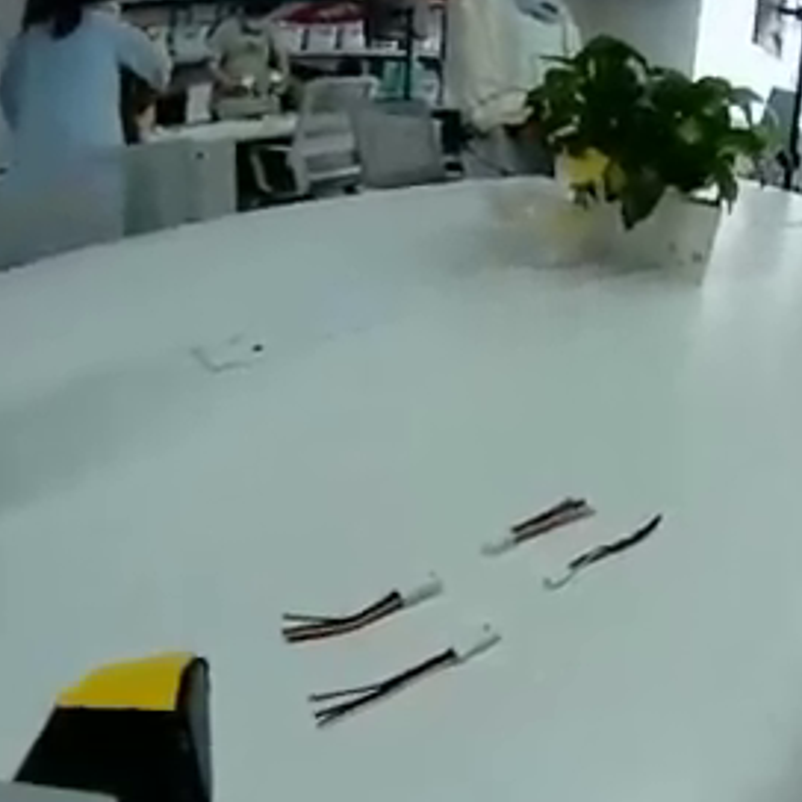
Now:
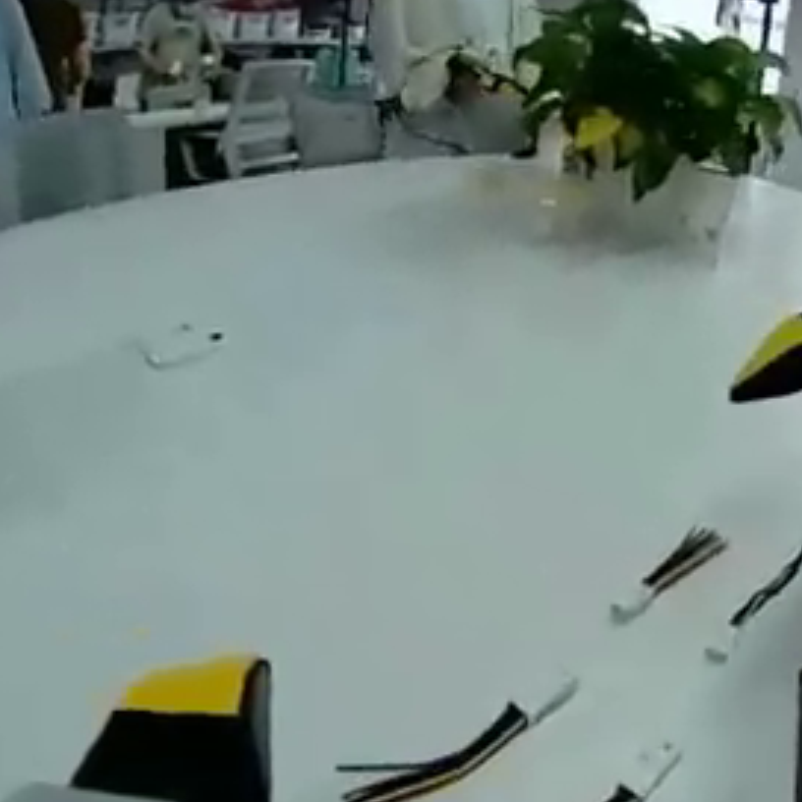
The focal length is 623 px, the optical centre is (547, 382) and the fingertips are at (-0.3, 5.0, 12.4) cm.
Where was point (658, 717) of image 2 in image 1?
[494, 615]
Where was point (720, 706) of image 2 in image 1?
[545, 614]
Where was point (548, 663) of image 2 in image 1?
[429, 573]
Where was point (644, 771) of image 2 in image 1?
[467, 642]
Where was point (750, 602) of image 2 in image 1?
[591, 553]
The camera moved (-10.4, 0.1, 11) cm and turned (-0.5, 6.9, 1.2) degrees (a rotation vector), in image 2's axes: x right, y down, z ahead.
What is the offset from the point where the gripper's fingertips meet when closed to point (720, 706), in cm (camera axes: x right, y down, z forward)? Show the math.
In image 1: (545, 614)
Lens distortion: too large to triangulate
Estimated depth ≈ 20.3 cm
Right of the camera ≈ 6.5 cm
Down from the camera ≈ 12.0 cm
Offset = (right, down, depth) - fingertips = (6.5, 12.0, 20.3) - (-0.3, 5.0, 12.4) = (6.8, 7.0, 7.9) cm
Between the fingers? no
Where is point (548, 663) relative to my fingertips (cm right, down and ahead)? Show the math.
In image 1: (429, 573)
Lens distortion: large, but it has little effect on this depth
Corrected for the turn = (429, 573) rotated by (0.5, -6.9, -1.2) degrees = (354, 576)
Shift in x = 354 - 548 = -194 px
Pixels from centre = 354 - 547 = -193 px
Depth = (focal length · move right - pixels from centre · move ahead) / shift = (623 · (-10.4) - (-193) · 11) / (-194) = (-6479.2 - (-2123)) / (-194) = -4356.2 / (-194) = 22.5 cm
Right of the camera ≈ 0.1 cm
Down from the camera ≈ 10.9 cm
Offset = (right, down, depth) - fingertips = (0.1, 10.9, 22.5) - (-0.3, 5.0, 12.4) = (0.4, 5.9, 10.1) cm
Between the fingers? no
